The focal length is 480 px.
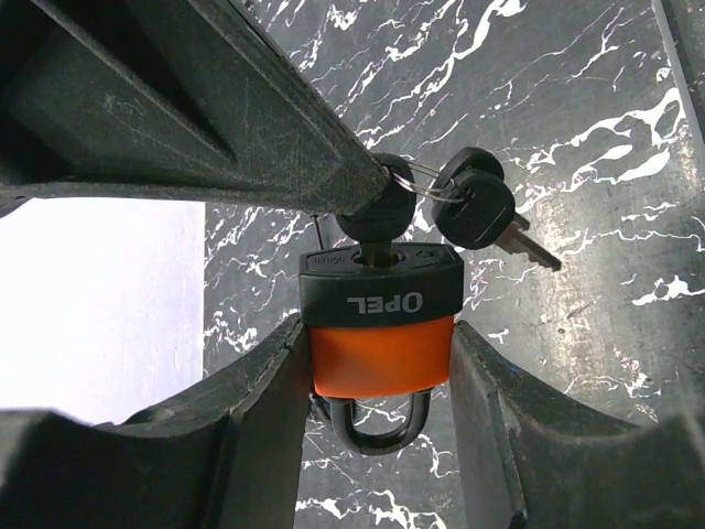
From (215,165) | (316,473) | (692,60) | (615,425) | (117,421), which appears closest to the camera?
(615,425)

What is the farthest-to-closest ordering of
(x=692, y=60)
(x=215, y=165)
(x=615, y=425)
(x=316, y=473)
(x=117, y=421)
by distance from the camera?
1. (x=117, y=421)
2. (x=316, y=473)
3. (x=692, y=60)
4. (x=215, y=165)
5. (x=615, y=425)

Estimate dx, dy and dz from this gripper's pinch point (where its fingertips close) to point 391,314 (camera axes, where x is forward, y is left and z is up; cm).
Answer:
(-2.4, -0.2, 0.6)

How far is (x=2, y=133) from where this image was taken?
11.1cm

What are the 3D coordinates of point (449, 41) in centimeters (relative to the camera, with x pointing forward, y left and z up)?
(36.3, -7.6, 17.2)

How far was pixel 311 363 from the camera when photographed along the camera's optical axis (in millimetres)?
135

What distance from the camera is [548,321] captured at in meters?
0.268

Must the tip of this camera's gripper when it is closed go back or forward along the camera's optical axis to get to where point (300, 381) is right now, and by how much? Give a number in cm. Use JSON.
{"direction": "back", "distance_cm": 3.0}

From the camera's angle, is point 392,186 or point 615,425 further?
point 392,186

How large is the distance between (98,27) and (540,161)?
249 millimetres

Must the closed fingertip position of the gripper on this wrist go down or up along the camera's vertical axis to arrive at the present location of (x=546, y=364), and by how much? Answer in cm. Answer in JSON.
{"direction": "down", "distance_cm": 3.8}

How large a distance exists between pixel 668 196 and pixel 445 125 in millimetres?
176

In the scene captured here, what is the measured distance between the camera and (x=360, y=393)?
0.433ft

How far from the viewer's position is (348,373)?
13.1 centimetres

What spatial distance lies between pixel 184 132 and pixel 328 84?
0.434 meters

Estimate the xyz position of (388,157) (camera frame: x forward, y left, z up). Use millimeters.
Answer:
(123, -9, 28)

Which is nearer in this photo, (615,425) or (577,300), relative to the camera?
(615,425)

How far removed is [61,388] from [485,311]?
59.8 centimetres

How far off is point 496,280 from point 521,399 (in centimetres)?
23.3

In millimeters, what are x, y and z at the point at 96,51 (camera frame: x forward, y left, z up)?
(98, 51, 42)

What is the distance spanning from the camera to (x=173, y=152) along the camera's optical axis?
4.50 inches

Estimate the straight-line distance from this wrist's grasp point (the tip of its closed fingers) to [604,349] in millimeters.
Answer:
155

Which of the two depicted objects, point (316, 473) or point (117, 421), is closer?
point (316, 473)

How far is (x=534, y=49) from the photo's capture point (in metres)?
0.296

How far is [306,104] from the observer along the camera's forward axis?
10.9 centimetres

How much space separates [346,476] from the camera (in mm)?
415
